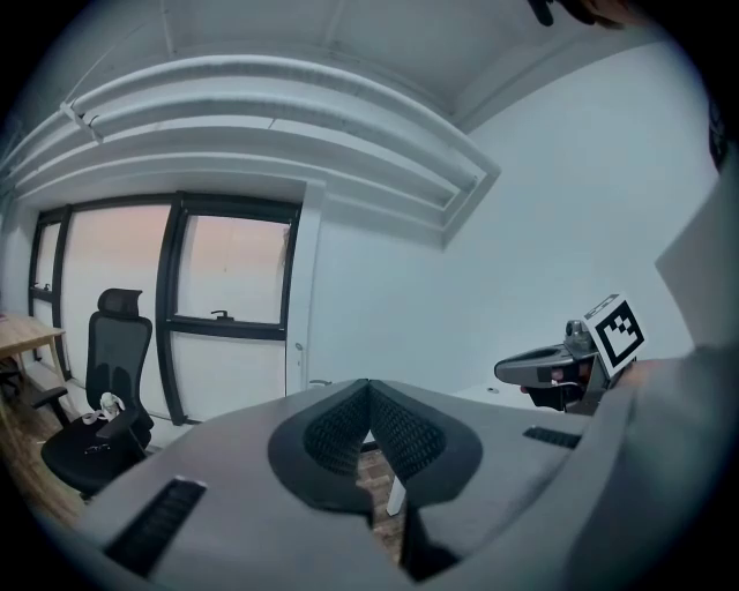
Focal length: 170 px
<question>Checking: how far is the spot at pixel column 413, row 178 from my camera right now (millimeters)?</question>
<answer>Approx. 1081mm.</answer>
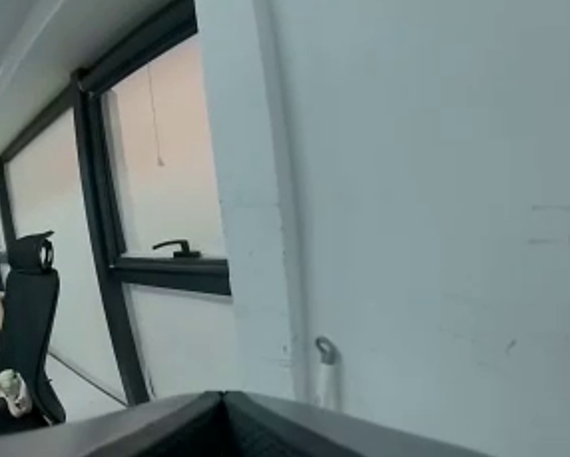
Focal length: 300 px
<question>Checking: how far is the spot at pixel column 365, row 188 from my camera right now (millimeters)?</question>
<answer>Approx. 412mm.</answer>
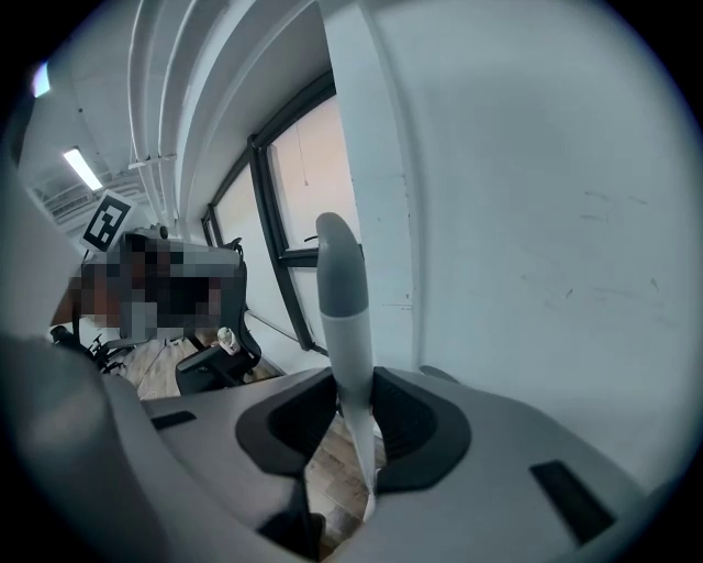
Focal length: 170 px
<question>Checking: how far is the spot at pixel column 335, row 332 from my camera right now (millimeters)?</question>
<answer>Approx. 79mm.</answer>
